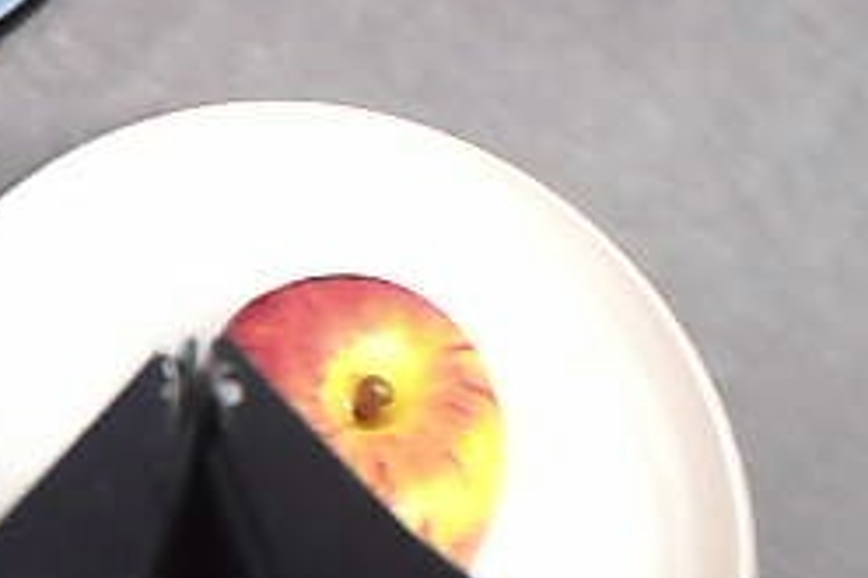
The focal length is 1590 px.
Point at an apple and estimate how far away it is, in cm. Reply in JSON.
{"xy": [386, 376], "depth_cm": 33.7}
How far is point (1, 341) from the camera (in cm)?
39.7
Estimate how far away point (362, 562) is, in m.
0.093
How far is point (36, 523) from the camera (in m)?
0.098
